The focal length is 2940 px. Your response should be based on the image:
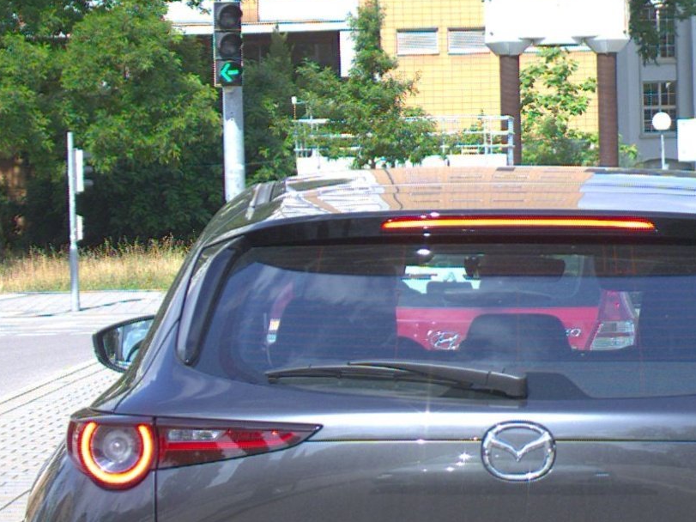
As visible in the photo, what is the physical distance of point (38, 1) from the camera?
6736 cm

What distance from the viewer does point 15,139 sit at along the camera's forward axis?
66.1 meters

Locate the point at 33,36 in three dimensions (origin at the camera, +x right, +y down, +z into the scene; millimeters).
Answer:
(-7097, -5032, 66802)

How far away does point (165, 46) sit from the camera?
67.0 meters

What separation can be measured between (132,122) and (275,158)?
7.97 meters

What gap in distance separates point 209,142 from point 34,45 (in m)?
4.93

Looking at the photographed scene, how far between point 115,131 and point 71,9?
2957 mm

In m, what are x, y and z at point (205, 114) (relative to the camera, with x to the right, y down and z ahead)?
(-3.28, -3.35, 68.00)

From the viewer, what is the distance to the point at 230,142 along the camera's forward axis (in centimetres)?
7396

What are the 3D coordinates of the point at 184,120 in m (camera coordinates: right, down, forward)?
(-3.77, -3.22, 68.15)

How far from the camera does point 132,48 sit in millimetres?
66924

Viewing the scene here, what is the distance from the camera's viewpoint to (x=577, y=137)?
256ft

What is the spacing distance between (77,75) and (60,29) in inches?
157

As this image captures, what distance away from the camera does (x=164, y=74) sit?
6983cm

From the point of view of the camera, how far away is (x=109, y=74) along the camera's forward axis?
2642 inches

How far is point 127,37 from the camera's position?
67097 millimetres
